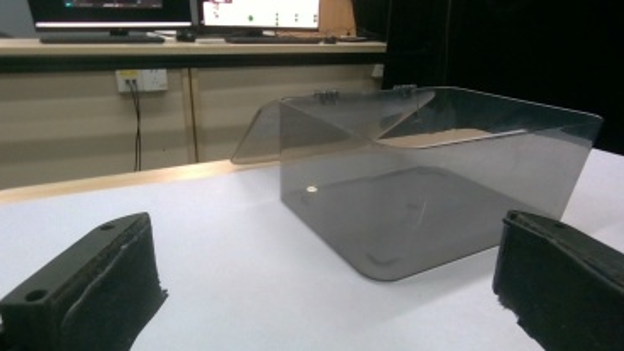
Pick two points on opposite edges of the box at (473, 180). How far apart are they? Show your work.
Actual size ≈ 25.3 cm
Edge pixels: (282, 189), (579, 176)
Apparent size = √((579 − 282)² + (189 − 176)²) = 297 px
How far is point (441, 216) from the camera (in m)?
0.25
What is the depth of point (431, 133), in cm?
44.1
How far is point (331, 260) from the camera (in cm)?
27.5
